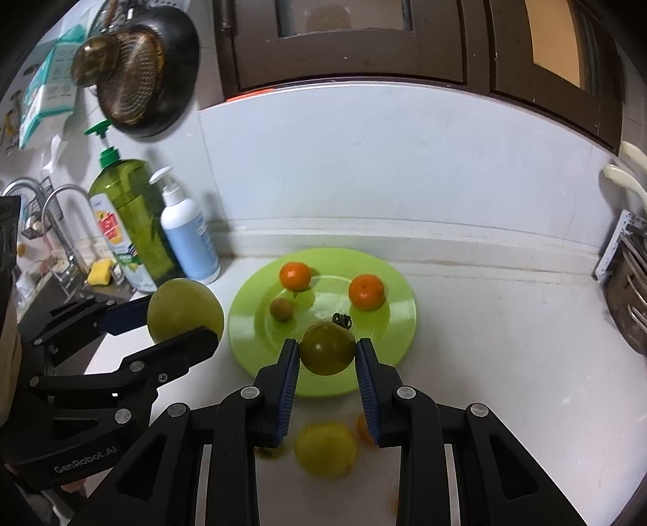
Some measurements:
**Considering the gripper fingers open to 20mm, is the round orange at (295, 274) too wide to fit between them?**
yes

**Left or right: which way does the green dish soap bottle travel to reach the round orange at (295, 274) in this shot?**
right

